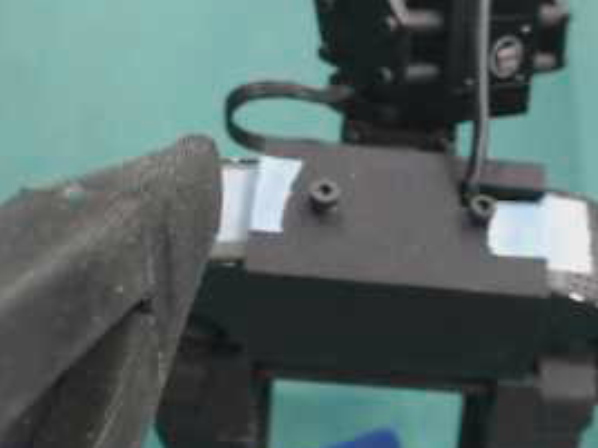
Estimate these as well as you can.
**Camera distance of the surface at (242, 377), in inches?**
The camera is separated from the surface at (242, 377) by 11.1 in.

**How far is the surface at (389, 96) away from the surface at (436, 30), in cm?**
The surface at (389, 96) and the surface at (436, 30) sit about 1.8 cm from each other.

